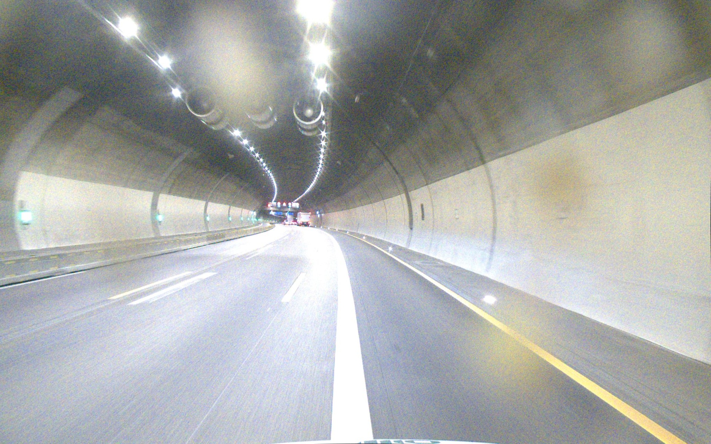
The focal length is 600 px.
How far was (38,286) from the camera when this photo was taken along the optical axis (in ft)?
43.6

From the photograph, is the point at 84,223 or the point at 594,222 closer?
the point at 594,222

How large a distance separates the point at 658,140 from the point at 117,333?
7544 mm

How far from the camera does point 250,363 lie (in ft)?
20.7

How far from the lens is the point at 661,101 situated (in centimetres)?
755

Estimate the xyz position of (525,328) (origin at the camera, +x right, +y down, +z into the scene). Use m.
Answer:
(2.29, 1.47, 8.36)

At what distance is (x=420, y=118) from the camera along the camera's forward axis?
20.8m

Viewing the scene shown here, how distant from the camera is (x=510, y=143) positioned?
45.4 feet

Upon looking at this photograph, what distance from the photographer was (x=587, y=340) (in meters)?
7.30

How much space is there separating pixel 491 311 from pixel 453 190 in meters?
11.9

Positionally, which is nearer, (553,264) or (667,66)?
(667,66)

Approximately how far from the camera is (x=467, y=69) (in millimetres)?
13734

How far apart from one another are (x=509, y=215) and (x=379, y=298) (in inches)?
207

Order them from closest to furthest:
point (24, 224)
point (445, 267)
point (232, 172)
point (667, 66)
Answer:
1. point (667, 66)
2. point (445, 267)
3. point (24, 224)
4. point (232, 172)

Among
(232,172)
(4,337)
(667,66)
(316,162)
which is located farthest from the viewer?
(316,162)

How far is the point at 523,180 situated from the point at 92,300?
9402 millimetres

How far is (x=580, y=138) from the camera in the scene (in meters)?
10.1

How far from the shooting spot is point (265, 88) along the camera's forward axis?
31.8m

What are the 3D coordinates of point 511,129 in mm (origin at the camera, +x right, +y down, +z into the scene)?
(3347, -1891, 13292)

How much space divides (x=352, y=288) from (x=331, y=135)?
30560 mm

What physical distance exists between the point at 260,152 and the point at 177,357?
54.3 metres

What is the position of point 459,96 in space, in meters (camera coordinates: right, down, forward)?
(2.52, -3.01, 15.45)

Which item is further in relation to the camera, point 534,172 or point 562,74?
point 534,172
